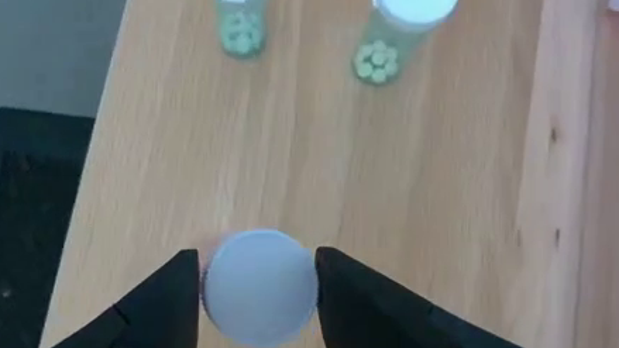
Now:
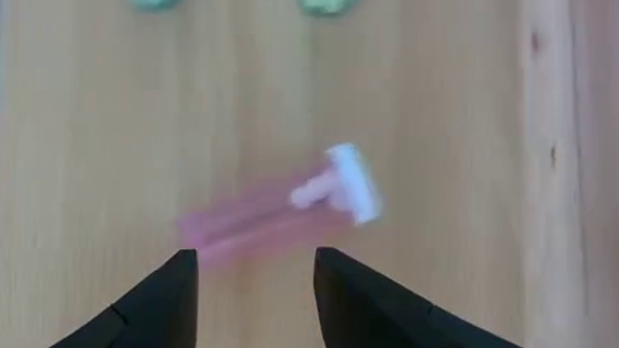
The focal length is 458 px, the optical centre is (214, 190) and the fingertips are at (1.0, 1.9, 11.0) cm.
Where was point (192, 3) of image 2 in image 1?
[270, 57]
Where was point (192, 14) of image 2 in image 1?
[268, 66]
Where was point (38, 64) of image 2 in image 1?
[141, 84]
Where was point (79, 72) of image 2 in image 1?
[172, 96]
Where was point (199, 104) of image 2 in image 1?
[262, 137]
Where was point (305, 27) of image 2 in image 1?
[355, 91]
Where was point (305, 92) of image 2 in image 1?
[347, 141]
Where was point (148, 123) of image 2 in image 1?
[219, 145]
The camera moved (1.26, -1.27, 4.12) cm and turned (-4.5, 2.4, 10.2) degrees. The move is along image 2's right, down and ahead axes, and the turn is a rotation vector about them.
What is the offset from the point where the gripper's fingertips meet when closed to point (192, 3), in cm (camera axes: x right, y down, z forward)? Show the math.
In image 1: (270, 57)
Lens distortion: small
Without the rotation = (270, 57) rotated by (4.5, -2.4, -10.2) degrees = (224, 11)
Disparity in x = 224 − 192 = 32 px
Pixels from centre = 224 − 214 = 10 px
Depth = (focal length × move right − pixels from centre × move ahead) ÷ disparity = (458 × 1.26 − 10 × 4.12) ÷ 32 = (577.08 − 41.2) ÷ 32 = 535.88 ÷ 32 = 16.7 cm
Right of the camera = (x − centre x) × depth ÷ focal length = (192 − 214) × 16.7 ÷ 458 = -0.8 cm
Down from the camera = (y − centre y) × depth ÷ focal length = (3 − 190) × 16.7 ÷ 458 = -6.8 cm
From the fingertips = (right, down, depth) − fingertips = (-0.8, -6.8, 16.7) − (1.0, 1.9, 11.0) = (-1.8, -8.7, 5.7) cm
Would closing now pinch that exact spot? no
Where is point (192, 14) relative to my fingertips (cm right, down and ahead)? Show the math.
In image 1: (268, 66)
Lens distortion: small
Without the rotation = (268, 66) rotated by (4.5, -2.4, -10.2) degrees = (223, 21)
Disparity in x = 223 − 192 = 31 px
Pixels from centre = 223 − 214 = 9 px
Depth = (focal length × move right − pixels from centre × move ahead) ÷ disparity = (458 × 1.26 − 9 × 4.12) ÷ 31 = (577.08 − 37.08) ÷ 31 = 540 ÷ 31 = 17.4 cm
Right of the camera = (x − centre x) × depth ÷ focal length = (192 − 214) × 17.4 ÷ 458 = -0.8 cm
Down from the camera = (y − centre y) × depth ÷ focal length = (14 − 190) × 17.4 ÷ 458 = -6.7 cm
From the fingertips = (right, down, depth) − fingertips = (-0.8, -6.7, 17.4) − (1.0, 1.9, 11.0) = (-1.8, -8.6, 6.4) cm
Would closing now pinch that exact spot? no
